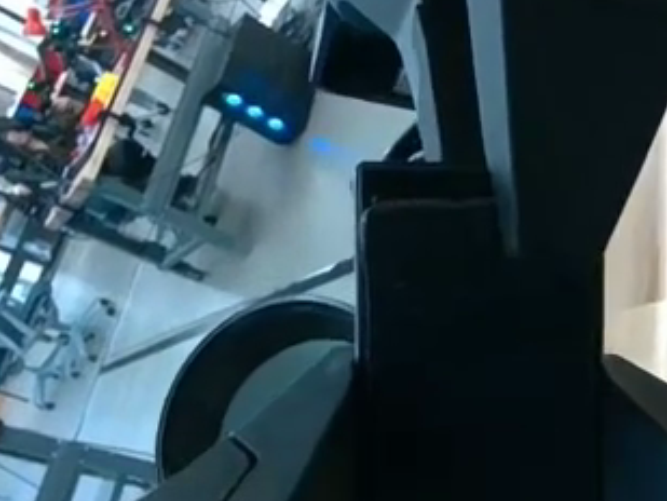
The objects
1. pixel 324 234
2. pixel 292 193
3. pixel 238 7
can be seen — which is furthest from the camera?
pixel 238 7

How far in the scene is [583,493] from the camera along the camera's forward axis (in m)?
0.090

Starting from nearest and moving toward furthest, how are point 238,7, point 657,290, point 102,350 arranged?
point 657,290 → point 238,7 → point 102,350

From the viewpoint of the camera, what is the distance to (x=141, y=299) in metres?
4.729

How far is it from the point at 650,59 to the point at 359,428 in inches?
2.46

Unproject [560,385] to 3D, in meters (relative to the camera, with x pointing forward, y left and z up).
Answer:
(0.089, -0.030, -0.018)

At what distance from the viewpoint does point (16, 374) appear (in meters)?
4.509

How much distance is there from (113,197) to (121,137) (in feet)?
1.091

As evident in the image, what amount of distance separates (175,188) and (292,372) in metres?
3.450

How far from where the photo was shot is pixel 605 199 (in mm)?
90

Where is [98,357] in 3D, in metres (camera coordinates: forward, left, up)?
(4.750, 1.513, -0.700)

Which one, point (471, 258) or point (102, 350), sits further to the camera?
point (102, 350)

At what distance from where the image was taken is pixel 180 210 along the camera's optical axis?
362.0 cm

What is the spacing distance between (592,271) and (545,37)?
3.1cm

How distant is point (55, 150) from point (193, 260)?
0.983 m

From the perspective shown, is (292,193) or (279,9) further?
(279,9)

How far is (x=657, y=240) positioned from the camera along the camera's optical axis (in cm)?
36.9

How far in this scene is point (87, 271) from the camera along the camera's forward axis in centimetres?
472.2

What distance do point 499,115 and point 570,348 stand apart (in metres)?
0.032

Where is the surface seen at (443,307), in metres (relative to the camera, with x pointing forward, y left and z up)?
(0.090, -0.014, -0.007)

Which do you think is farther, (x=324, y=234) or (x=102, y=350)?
(x=102, y=350)

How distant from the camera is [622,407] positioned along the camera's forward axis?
82 mm

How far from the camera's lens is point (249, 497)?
0.211 feet
